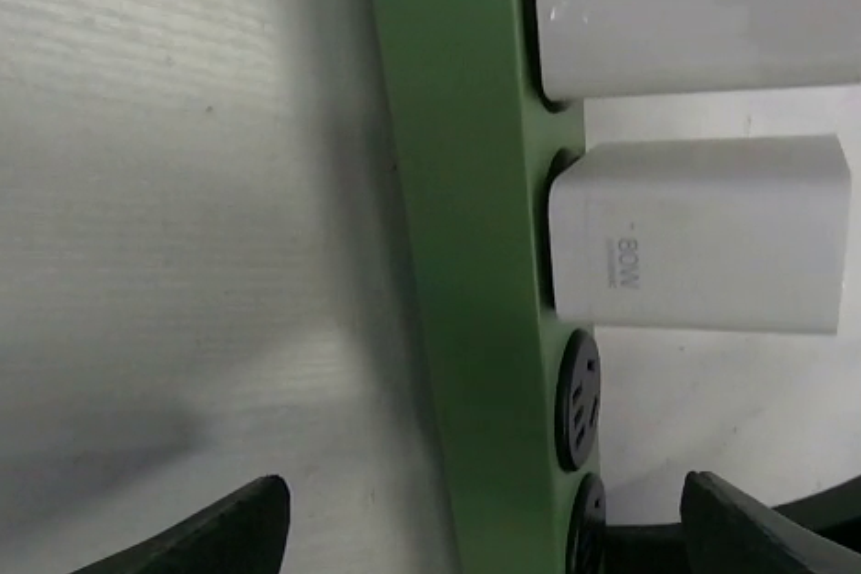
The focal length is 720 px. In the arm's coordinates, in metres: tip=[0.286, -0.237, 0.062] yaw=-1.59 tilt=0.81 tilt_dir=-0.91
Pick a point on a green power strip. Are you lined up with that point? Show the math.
Green power strip: pixel (480, 140)
Where the gripper would land if lowered vertically: (363, 403)
Error right in the image ≈ 0.009 m
Error up in the image ≈ 0.067 m
Image right, in the arm's axes = (cos(yaw), sin(yaw)) = (cos(-1.59), sin(-1.59)) = (-0.019, -1.000)
Image up, in the arm's axes = (-sin(yaw), cos(yaw)) = (1.000, -0.019)
Move = error right * image right + error up * image up = 0.009 * (-0.019, -1.000) + 0.067 * (1.000, -0.019) = (0.067, -0.010) m
Target = tip + move = (0.286, -0.237) + (0.067, -0.010) = (0.353, -0.247) m
Length of the move = sqrt(0.067^2 + (-0.010)^2) = 0.068 m
Lined up (within 0.02 m)? 0.068 >= 0.02, so no
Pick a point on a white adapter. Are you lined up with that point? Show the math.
White adapter: pixel (674, 233)
Where the gripper would land if lowered vertically: (363, 403)
Error right in the image ≈ 0.027 m
Error up in the image ≈ 0.053 m
Image right, in the arm's axes = (cos(yaw), sin(yaw)) = (cos(-1.59), sin(-1.59)) = (-0.019, -1.000)
Image up, in the arm's axes = (-sin(yaw), cos(yaw)) = (1.000, -0.019)
Move = error right * image right + error up * image up = 0.027 * (-0.019, -1.000) + 0.053 * (1.000, -0.019) = (0.052, -0.028) m
Target = tip + move = (0.286, -0.237) + (0.052, -0.028) = (0.338, -0.265) m
Length of the move = sqrt(0.052^2 + (-0.028)^2) = 0.059 m
Lined up (within 0.02 m)? 0.059 >= 0.02, so no
